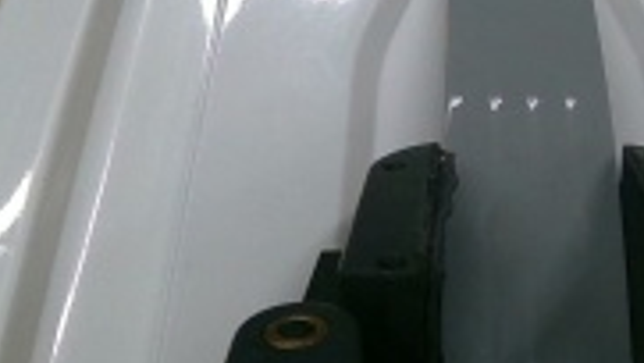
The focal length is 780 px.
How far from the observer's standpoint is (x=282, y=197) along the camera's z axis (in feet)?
0.55

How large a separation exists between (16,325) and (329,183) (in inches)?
2.49

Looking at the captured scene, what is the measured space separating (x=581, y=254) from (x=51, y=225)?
0.336ft

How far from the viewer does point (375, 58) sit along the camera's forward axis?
0.18m

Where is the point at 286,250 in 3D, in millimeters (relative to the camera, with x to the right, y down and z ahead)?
(-6, 14, 162)

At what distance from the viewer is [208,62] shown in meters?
0.18

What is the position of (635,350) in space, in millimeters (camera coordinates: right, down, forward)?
(40, 22, 95)

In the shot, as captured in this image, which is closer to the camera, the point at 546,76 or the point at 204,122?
the point at 546,76

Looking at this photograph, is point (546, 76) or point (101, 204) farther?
point (101, 204)

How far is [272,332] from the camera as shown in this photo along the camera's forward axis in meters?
0.07

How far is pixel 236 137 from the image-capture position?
17.6 cm

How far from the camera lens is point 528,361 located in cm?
9.8

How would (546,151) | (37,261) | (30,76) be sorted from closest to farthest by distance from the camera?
(546,151)
(37,261)
(30,76)

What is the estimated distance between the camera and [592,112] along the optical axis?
5.11 inches

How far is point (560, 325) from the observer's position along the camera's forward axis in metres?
0.10

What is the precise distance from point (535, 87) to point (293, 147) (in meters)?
0.06

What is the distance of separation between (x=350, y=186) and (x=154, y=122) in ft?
0.15
